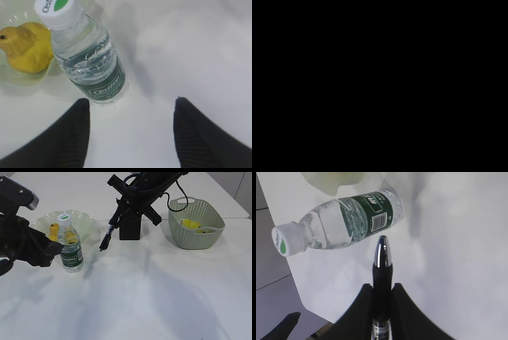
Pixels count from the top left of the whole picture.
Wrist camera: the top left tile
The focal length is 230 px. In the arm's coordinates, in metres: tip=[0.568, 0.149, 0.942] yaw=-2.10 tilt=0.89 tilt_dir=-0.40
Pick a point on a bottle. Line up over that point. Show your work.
Bottle: at (88, 55)
Going straight down, the gripper lands at: (151, 153)
Offset right in the image ≈ -0.048 m
Offset up in the image ≈ 0.069 m
Image right, in the arm's axes = (cos(yaw), sin(yaw)) = (cos(-2.10), sin(-2.10)) = (-0.505, -0.863)
Image up, in the arm's axes = (-sin(yaw), cos(yaw)) = (0.863, -0.505)
Move = offset right · image right + offset up · image up = -0.048 · (-0.505, -0.863) + 0.069 · (0.863, -0.505) = (0.084, 0.007) m
New position = tip + move = (0.568, 0.149) + (0.084, 0.007) = (0.652, 0.156) m
Distance to move = √(0.084² + 0.007²) = 0.084 m
Lined up to begin with (within 0.02 m)? 0.084 ≥ 0.02, so no
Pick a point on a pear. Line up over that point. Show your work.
Pear: at (25, 46)
Going straight down, the gripper lands at: (151, 153)
Offset right in the image ≈ -0.159 m
Offset up in the image ≈ 0.125 m
Image right, in the arm's axes = (cos(yaw), sin(yaw)) = (cos(-2.10), sin(-2.10)) = (-0.505, -0.863)
Image up, in the arm's axes = (-sin(yaw), cos(yaw)) = (0.863, -0.505)
Move = offset right · image right + offset up · image up = -0.159 · (-0.505, -0.863) + 0.125 · (0.863, -0.505) = (0.188, 0.074) m
New position = tip + move = (0.568, 0.149) + (0.188, 0.074) = (0.756, 0.223) m
Distance to move = √(0.188² + 0.074²) = 0.202 m
Lined up to begin with (within 0.02 m)? 0.202 ≥ 0.02, so no
